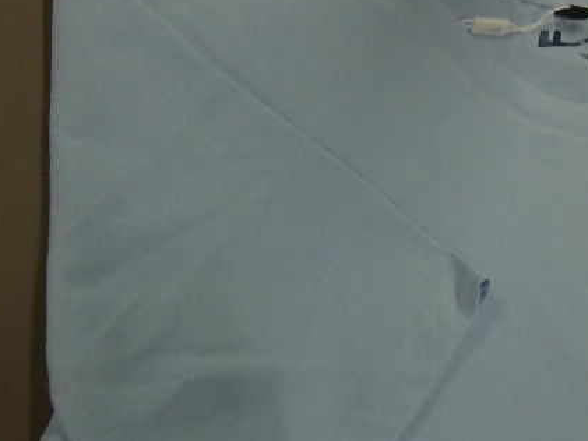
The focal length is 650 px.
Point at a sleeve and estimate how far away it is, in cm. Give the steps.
Position in the image: (257, 323)
Edge pixels: (47, 287), (448, 359)
Apparent size = √((448 - 47)² + (359 - 287)²) = 407 px
Actual size ≈ 16.5 cm
Distance = focal length × actual size / apparent size = 650 × 16.5 / 407 = 26.4 cm
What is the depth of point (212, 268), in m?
0.255
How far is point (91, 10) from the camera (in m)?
0.277
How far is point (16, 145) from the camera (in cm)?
25.6
